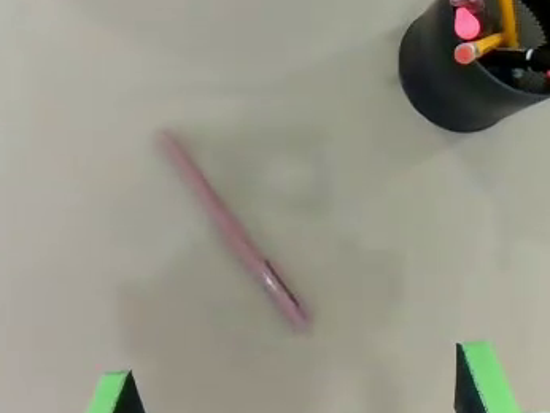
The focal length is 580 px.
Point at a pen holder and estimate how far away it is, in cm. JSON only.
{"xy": [464, 99], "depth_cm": 28.9}
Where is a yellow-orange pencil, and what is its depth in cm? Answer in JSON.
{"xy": [468, 51], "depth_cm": 23.4}
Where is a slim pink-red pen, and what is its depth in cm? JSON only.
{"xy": [234, 237], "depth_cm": 33.2}
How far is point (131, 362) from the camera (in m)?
0.328
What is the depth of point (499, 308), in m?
0.345
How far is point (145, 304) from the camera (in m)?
0.330
